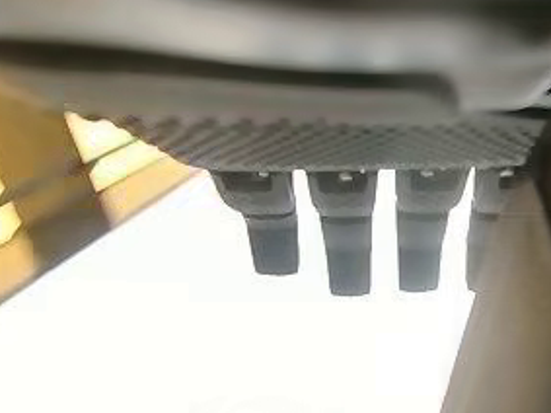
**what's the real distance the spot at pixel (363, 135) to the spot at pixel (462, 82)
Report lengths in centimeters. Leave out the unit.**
2.6

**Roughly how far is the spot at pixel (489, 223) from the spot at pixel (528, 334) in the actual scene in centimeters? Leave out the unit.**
7.4

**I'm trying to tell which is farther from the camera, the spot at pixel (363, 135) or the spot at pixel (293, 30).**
spot at pixel (363, 135)

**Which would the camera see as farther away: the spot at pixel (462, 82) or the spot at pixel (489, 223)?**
spot at pixel (489, 223)

